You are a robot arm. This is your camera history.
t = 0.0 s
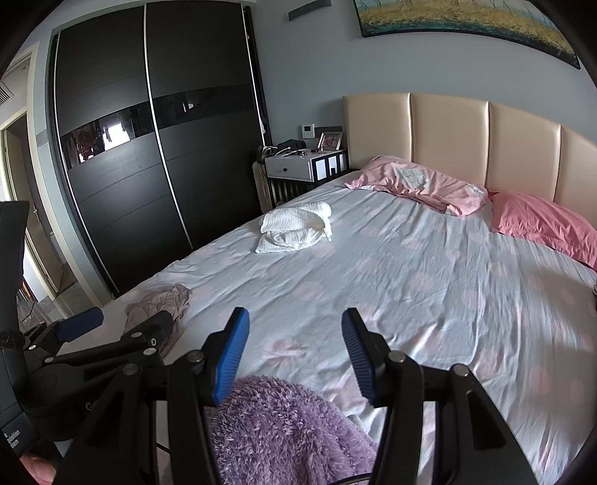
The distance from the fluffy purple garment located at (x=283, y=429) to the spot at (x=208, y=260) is 694 millimeters.
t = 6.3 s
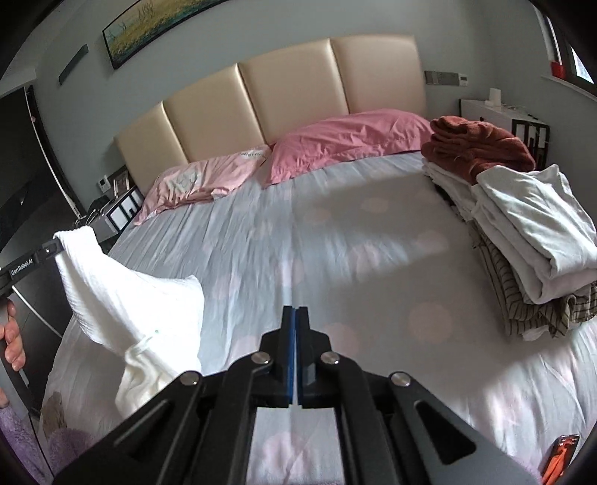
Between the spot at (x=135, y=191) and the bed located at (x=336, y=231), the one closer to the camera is the bed located at (x=336, y=231).
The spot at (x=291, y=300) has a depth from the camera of 407 millimeters.
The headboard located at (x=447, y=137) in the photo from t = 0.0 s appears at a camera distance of 939 millimeters.
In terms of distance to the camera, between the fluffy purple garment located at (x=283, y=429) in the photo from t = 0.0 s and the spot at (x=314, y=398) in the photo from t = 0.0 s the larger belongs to the spot at (x=314, y=398) in the photo from t = 0.0 s.
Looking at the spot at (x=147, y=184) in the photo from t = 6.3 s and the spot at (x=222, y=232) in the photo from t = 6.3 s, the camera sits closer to the spot at (x=222, y=232) in the photo from t = 6.3 s.
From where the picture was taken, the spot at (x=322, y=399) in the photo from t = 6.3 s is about 65 millimeters away.
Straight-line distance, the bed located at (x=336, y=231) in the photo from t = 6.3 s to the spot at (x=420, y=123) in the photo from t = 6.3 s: 621 millimeters.
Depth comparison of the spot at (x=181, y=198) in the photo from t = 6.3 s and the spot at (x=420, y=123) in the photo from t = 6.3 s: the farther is the spot at (x=181, y=198) in the photo from t = 6.3 s.
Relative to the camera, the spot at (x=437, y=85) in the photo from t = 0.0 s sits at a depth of 859 millimeters.
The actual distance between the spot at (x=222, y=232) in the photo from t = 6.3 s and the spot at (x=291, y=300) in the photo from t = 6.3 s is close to 357 millimeters.
